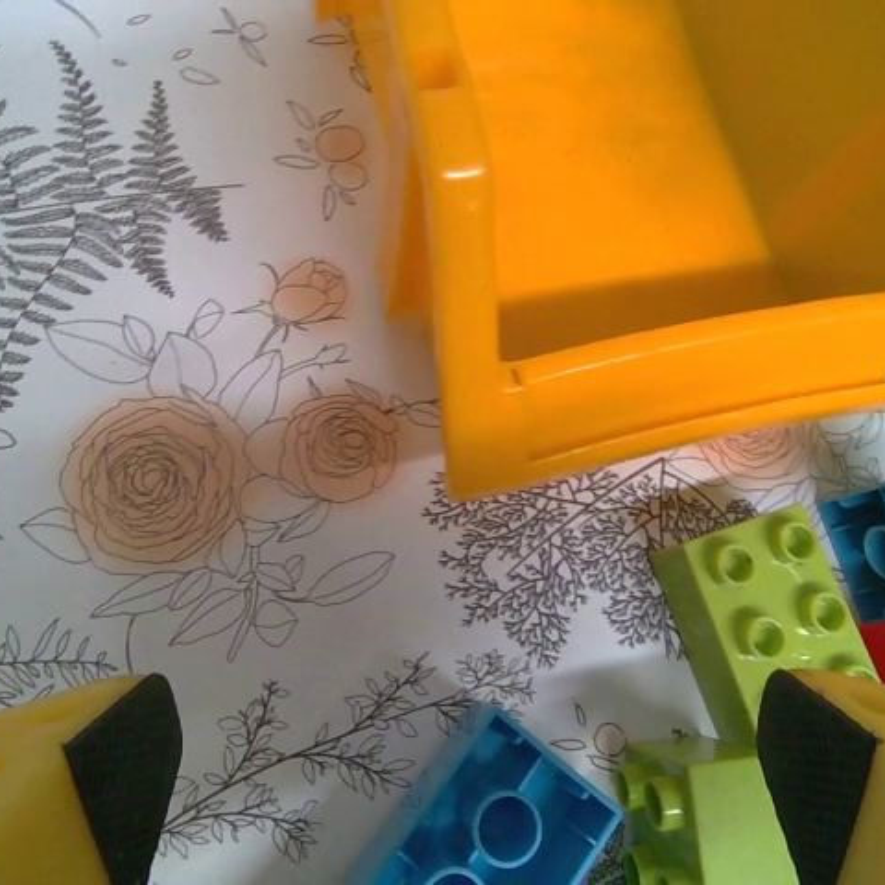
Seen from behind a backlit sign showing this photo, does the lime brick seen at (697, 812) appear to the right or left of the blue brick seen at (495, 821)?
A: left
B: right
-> A: left
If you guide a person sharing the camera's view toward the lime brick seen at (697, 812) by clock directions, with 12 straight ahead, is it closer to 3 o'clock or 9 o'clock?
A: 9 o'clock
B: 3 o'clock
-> B: 3 o'clock
